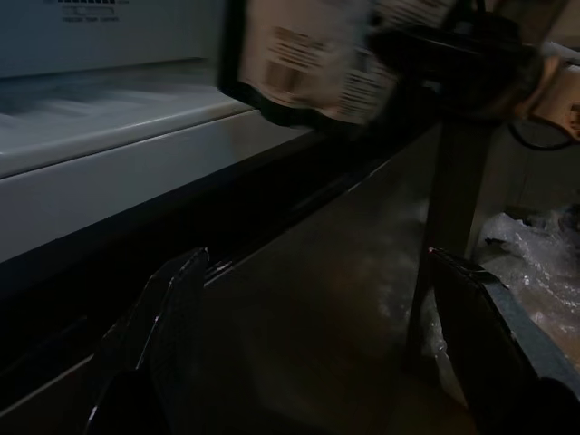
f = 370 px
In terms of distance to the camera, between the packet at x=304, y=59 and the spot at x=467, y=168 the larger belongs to the spot at x=467, y=168.
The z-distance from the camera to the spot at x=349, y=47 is 8.3 inches.
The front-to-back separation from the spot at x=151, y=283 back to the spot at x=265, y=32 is 4.7 inches.
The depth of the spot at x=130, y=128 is 7.7 inches.
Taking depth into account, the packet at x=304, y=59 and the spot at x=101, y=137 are 4.5 inches apart.
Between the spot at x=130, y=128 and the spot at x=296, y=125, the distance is 3.8 inches.
